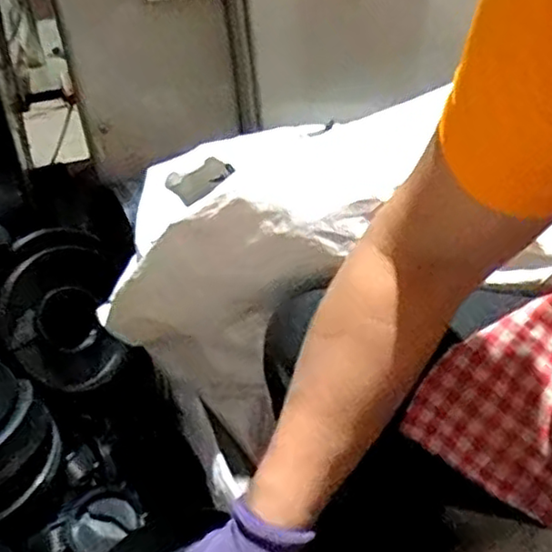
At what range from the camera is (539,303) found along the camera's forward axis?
0.432m

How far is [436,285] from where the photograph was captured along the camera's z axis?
37.5cm

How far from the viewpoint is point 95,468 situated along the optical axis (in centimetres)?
72.4

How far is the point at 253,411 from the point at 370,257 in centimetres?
31.2

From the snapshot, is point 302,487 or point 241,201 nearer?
point 302,487

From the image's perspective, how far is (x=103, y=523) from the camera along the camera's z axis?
669 mm

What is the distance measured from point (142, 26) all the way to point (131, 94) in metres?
0.113

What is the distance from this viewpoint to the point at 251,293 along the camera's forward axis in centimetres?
53.6

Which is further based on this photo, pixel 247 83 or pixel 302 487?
pixel 247 83

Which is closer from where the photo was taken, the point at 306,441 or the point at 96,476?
the point at 306,441

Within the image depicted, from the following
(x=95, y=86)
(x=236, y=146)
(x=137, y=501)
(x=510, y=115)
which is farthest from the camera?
(x=95, y=86)

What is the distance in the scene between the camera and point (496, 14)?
0.868 ft

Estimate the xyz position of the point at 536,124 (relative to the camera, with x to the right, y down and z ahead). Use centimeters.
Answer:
(10.5, -6.1, 26.7)

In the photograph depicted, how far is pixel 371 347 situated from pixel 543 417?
0.441 ft

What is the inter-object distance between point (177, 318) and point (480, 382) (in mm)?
247

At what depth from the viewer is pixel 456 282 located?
375 mm

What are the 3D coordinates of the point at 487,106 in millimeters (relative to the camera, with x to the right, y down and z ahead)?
(91, -72, 283)

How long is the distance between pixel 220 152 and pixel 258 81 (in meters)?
0.120

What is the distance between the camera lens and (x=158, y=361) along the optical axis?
717mm

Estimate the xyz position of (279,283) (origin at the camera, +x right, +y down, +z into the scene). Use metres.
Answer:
(0.003, 0.005, 0.525)

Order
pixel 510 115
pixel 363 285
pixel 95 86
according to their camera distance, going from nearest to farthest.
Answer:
pixel 510 115 → pixel 363 285 → pixel 95 86

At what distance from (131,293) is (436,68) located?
1.634 feet

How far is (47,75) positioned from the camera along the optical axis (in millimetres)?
2438
